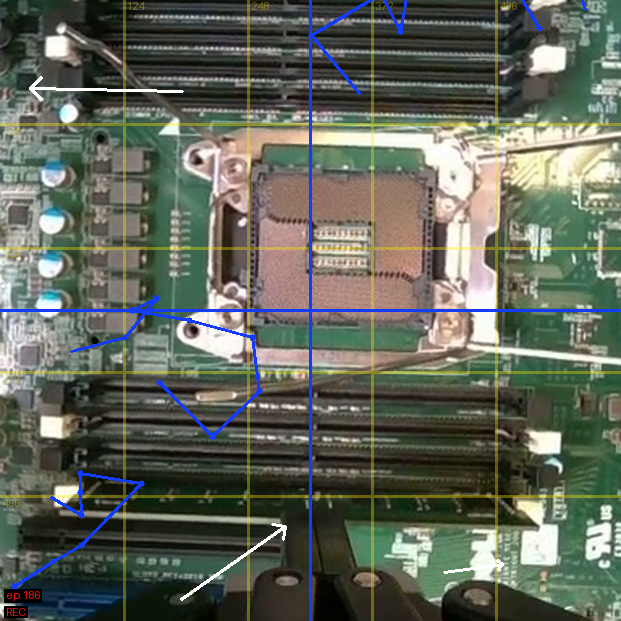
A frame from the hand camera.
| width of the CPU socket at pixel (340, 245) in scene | 5.8cm |
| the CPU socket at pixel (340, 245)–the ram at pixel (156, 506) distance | 9.8cm |
